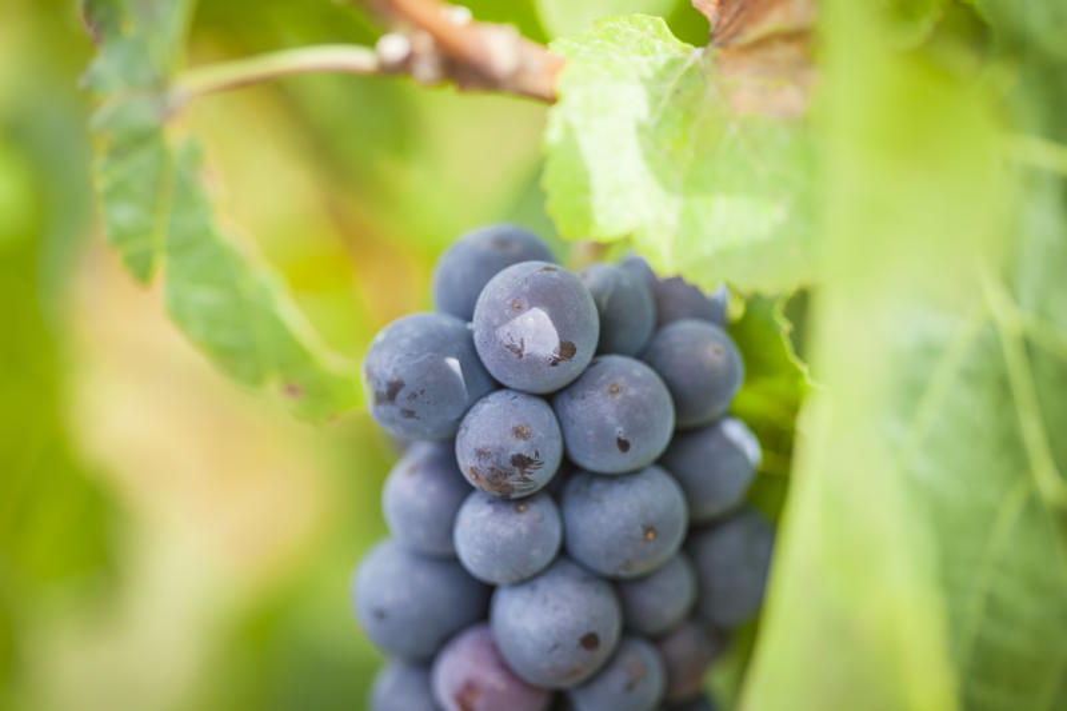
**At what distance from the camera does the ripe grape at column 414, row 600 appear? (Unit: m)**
Roughly 0.148 meters.

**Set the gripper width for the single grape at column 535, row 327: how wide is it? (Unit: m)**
Roughly 0.013 meters.

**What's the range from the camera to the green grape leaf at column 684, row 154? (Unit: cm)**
Roughly 12.4 centimeters.

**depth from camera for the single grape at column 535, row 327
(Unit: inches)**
Roughly 4.9 inches.

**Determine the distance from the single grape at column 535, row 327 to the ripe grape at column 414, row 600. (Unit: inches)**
Roughly 1.7 inches.

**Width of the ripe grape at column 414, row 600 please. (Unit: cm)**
Roughly 1.2 centimeters.

